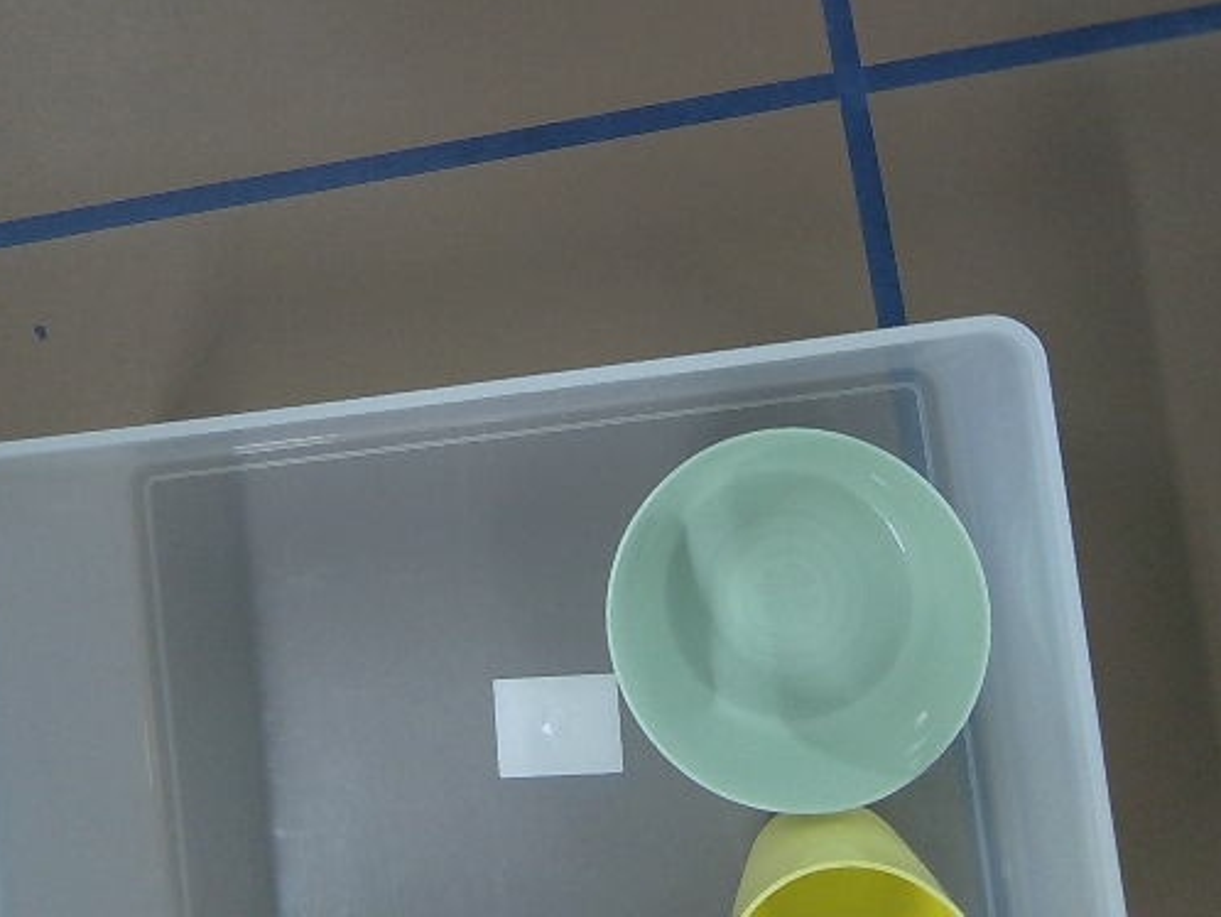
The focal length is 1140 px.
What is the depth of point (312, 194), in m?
0.431
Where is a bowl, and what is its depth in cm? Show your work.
Location: (798, 619)
Opposite edges: (798, 427), (798, 815)
Size in the image = 815 − 427 = 388 px
True size ≈ 12.3 cm
Depth = focal length × true size / size in the image = 1140 × 12.3 / 388 = 36.1 cm
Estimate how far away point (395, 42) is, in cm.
43.1
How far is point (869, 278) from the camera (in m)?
0.410
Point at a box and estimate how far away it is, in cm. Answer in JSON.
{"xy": [40, 673], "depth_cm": 42.3}
